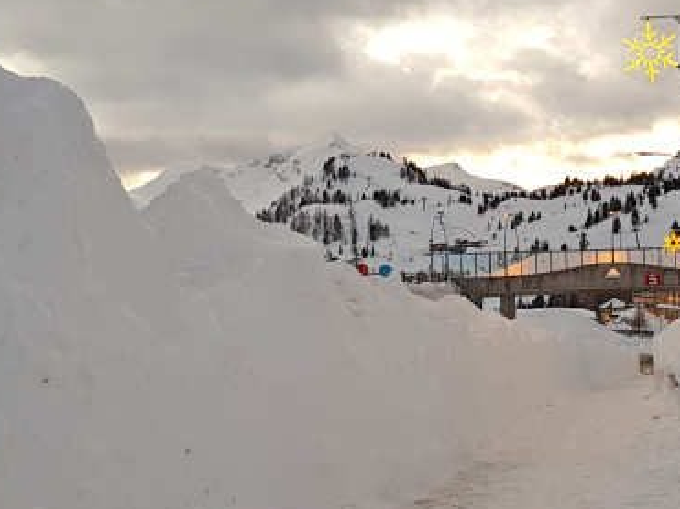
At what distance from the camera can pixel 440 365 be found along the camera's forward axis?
13819 mm

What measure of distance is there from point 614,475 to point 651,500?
1.48m

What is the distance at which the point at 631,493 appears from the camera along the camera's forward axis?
889cm

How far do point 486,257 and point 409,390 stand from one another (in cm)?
3659

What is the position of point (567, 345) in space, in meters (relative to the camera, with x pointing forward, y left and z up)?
(25.82, -6.21, -2.48)

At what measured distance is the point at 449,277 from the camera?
167 feet

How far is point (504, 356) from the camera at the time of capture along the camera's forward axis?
59.6 feet

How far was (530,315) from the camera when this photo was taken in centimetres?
4361

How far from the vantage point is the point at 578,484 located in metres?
9.72

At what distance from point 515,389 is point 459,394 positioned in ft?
14.2

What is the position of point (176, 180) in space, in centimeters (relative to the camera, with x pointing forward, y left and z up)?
(1097, 172, 80)

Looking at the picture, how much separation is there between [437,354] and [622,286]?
33.1m

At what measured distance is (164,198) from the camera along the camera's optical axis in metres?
10.2

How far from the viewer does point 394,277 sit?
1643cm

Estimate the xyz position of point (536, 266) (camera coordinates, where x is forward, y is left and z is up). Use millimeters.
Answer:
(45748, -9474, -588)

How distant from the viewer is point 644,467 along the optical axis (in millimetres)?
9967
